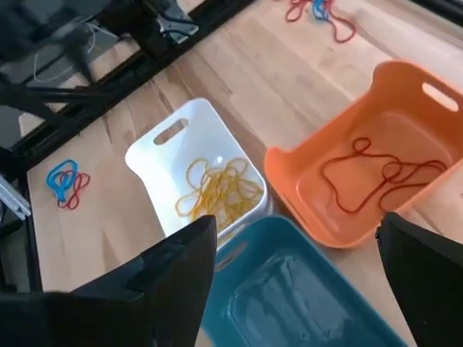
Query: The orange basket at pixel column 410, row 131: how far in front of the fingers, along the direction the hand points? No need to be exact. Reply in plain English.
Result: 29 cm forward.
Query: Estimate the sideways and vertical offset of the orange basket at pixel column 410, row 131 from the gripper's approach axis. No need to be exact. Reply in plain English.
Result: Move the gripper 16 cm to the right and 3 cm down.
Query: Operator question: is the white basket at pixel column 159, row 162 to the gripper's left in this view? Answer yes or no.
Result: yes
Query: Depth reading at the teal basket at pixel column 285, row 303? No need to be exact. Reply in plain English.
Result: Approximately 35 cm.
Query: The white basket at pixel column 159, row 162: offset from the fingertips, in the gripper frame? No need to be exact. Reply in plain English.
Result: Using the gripper's own axes, the move from the fingertips to the white basket at pixel column 159, row 162 is 18 cm to the left, 9 cm down and 34 cm forward.
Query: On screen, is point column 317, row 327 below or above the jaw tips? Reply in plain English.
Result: Point column 317, row 327 appears below the jaw tips in the frame.
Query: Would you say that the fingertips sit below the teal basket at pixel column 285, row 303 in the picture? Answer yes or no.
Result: No.
